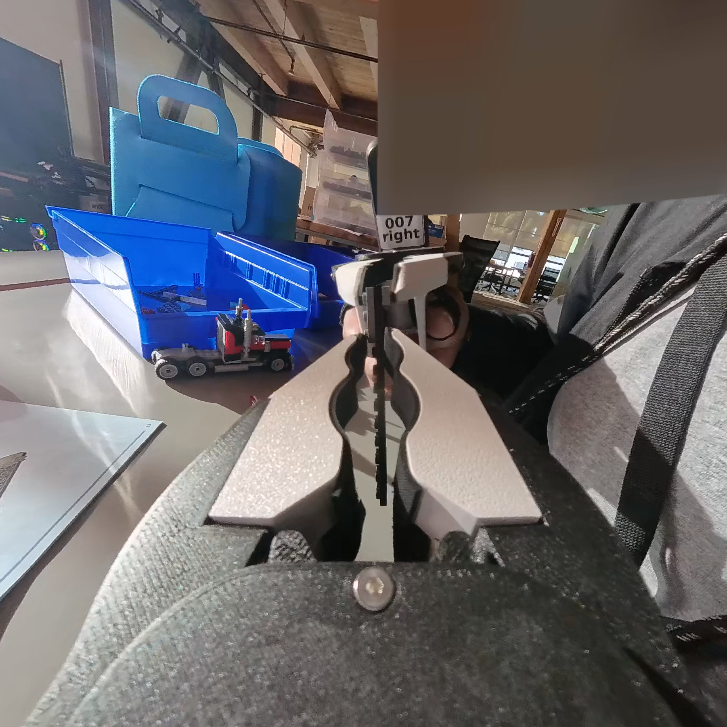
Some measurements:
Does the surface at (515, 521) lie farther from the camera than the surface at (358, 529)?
no
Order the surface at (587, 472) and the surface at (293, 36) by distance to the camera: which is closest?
the surface at (587, 472)
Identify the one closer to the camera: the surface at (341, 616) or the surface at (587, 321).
the surface at (341, 616)
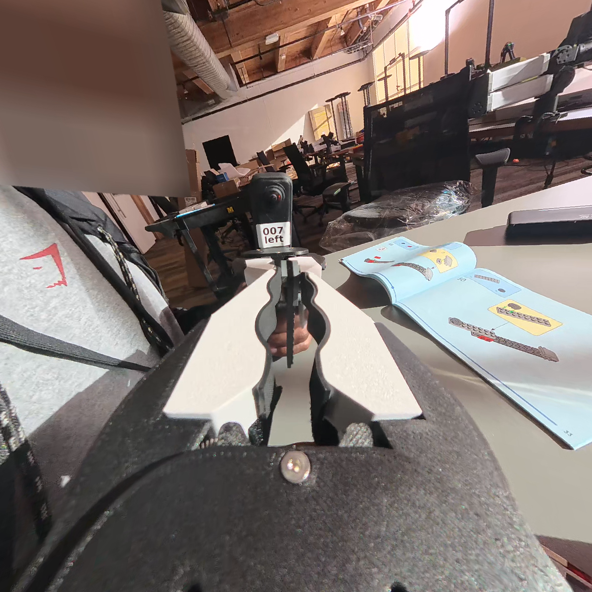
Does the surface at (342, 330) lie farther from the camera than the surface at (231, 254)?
no
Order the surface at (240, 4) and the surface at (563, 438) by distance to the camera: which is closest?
the surface at (563, 438)
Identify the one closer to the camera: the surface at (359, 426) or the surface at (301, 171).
the surface at (359, 426)
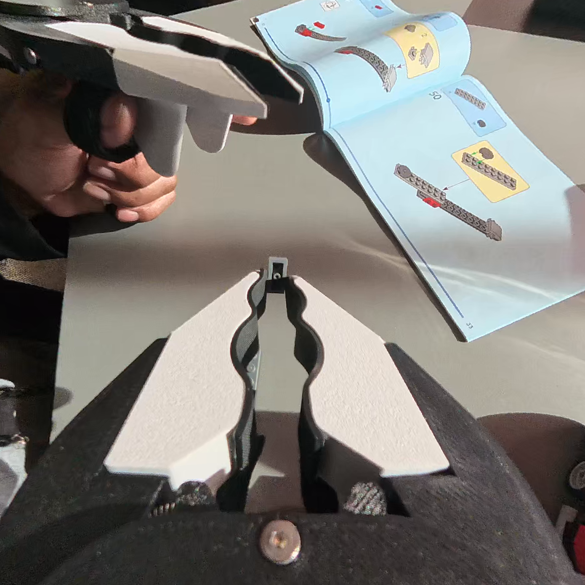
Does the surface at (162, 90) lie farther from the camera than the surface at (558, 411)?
no
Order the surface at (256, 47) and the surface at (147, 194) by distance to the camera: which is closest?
the surface at (147, 194)
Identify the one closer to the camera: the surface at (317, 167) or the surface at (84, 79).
the surface at (84, 79)
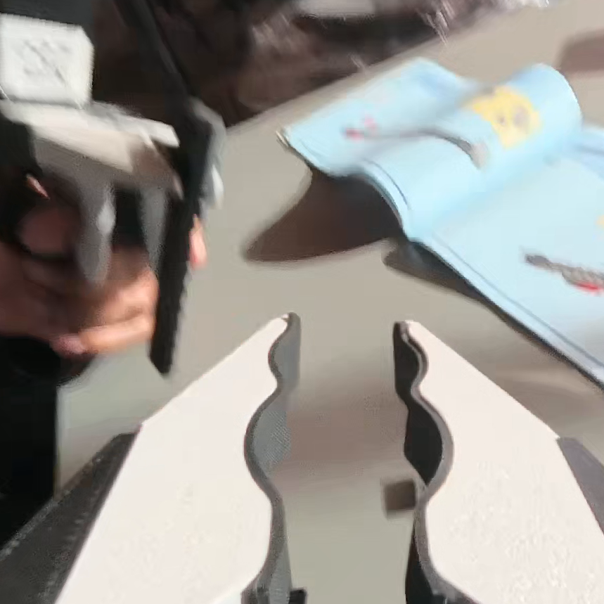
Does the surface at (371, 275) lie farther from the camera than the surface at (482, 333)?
yes
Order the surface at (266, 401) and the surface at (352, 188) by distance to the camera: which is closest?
the surface at (266, 401)
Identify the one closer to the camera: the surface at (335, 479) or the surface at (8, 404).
the surface at (335, 479)
